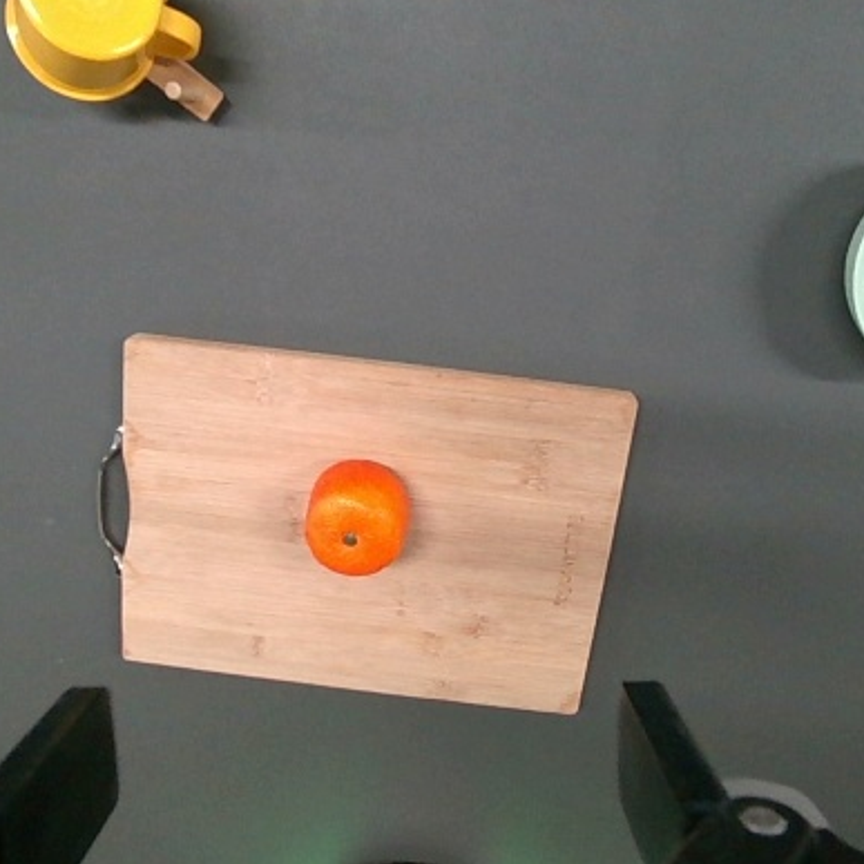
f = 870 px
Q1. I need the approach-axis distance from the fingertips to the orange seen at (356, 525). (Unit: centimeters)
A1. 34.8 cm

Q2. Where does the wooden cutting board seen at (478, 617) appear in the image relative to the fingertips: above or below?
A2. above

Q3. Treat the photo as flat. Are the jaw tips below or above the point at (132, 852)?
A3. above

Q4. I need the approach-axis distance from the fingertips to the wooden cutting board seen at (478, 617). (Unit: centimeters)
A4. 42.5 cm

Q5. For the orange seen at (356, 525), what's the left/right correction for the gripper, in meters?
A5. 0.031 m left

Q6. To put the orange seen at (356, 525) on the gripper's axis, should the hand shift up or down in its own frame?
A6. down

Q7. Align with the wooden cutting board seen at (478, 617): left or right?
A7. right

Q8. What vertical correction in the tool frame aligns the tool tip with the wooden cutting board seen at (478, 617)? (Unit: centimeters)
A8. 11.6 cm down

